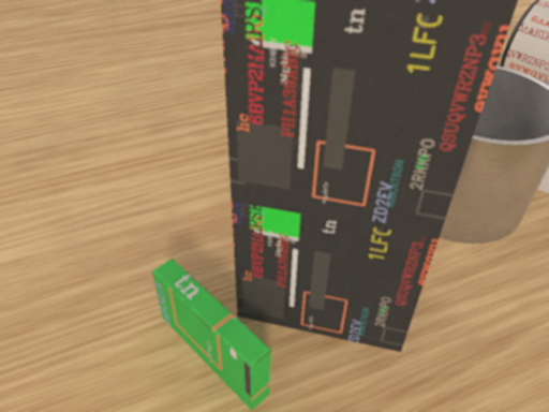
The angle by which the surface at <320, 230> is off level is 90 deg.
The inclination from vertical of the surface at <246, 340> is 90 deg.
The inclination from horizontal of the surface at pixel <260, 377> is 90 deg.
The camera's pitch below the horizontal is 43 deg.
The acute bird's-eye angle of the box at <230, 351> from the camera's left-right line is 46 deg.
